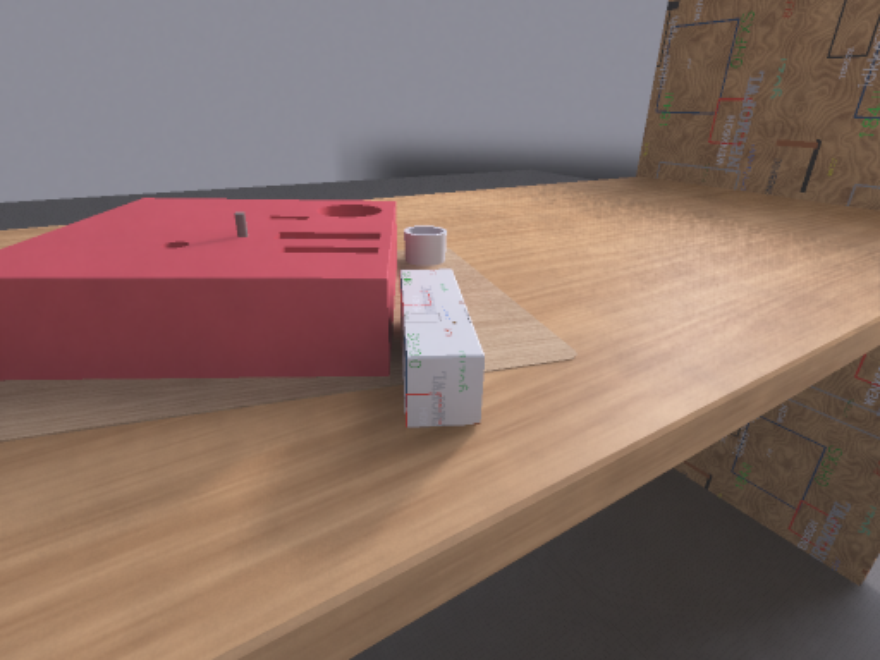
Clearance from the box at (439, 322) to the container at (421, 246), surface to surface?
0.11 metres.
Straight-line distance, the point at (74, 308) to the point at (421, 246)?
0.25 metres.
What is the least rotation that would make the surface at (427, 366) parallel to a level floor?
89 degrees.
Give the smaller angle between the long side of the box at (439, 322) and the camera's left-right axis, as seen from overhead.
85 degrees.
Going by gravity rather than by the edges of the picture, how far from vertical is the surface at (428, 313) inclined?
90 degrees.
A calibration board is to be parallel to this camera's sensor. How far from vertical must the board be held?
25 degrees.
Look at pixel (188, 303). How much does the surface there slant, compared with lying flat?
90 degrees.
